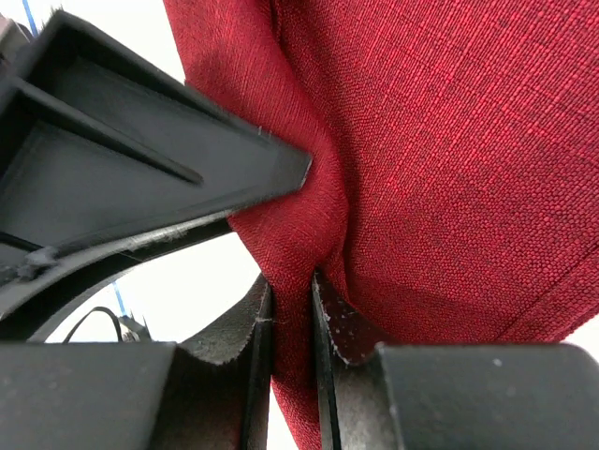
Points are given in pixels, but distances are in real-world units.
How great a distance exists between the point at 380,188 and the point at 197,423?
0.094 meters

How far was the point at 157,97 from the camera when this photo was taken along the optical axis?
0.337ft

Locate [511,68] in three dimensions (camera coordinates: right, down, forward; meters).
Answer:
(0.053, -0.039, 0.090)

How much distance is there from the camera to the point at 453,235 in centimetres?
11.1

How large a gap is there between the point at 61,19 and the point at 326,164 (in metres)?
0.083

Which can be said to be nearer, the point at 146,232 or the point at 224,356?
the point at 224,356

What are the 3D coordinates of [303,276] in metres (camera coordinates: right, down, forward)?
(0.002, 0.017, 0.123)

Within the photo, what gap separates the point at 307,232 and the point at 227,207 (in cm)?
3.0

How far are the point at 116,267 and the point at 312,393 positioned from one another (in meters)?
0.086

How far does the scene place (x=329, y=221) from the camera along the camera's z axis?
12.6 centimetres

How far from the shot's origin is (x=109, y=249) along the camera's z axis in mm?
100

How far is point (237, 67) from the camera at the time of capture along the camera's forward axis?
12.5cm

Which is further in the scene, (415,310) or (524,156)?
(415,310)

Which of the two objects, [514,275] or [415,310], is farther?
[415,310]

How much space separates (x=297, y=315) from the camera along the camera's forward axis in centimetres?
12.3

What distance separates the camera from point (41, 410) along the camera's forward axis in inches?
1.18

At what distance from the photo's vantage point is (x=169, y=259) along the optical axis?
26.8 centimetres
